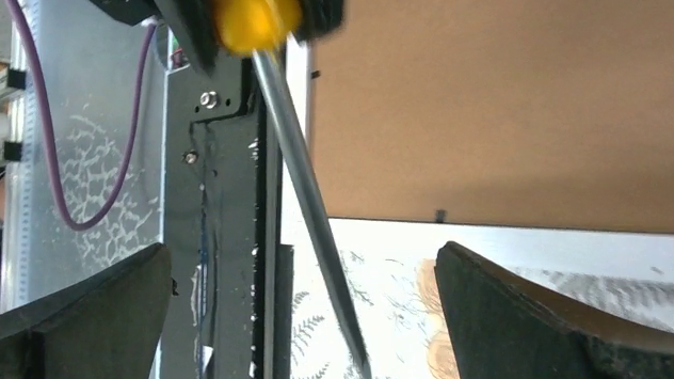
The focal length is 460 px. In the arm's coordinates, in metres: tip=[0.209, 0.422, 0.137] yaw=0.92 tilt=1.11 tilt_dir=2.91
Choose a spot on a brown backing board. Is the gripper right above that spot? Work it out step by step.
Brown backing board: at (532, 93)
Where the gripper would land: (445, 245)
Offset right in the image ≈ 0.045 m
Offset up in the image ≈ 0.068 m
Image right, in the arm's axes = (cos(yaw), sin(yaw)) = (cos(0.92), sin(0.92)) = (0.606, 0.796)
Image up, in the arm's axes = (-sin(yaw), cos(yaw)) = (-0.796, 0.606)
Move = offset right × image right + offset up × image up = 0.045 × (0.606, 0.796) + 0.068 × (-0.796, 0.606) = (-0.027, 0.077) m
New position = tip + move = (0.209, 0.422) + (-0.027, 0.077) = (0.182, 0.499) m
Length of the move = √((-0.027)² + 0.077²) = 0.082 m
Lined up (within 0.02 m)? 0.082 ≥ 0.02, so no
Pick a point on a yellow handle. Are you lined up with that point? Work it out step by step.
Yellow handle: at (256, 3)
Where the gripper would land: (445, 245)
Offset right in the image ≈ 0.046 m, ignoring height (the point only appears left of the landing spot because of the viewpoint)
Offset up in the image ≈ 0.042 m
Image right, in the arm's axes = (cos(yaw), sin(yaw)) = (cos(0.92), sin(0.92)) = (0.606, 0.796)
Image up, in the arm's axes = (-sin(yaw), cos(yaw)) = (-0.796, 0.606)
Move = offset right × image right + offset up × image up = 0.046 × (0.606, 0.796) + 0.042 × (-0.796, 0.606) = (-0.006, 0.062) m
New position = tip + move = (0.209, 0.422) + (-0.006, 0.062) = (0.203, 0.484) m
Length of the move = √((-0.006)² + 0.062²) = 0.062 m
Lined up (within 0.02 m)? 0.062 ≥ 0.02, so no
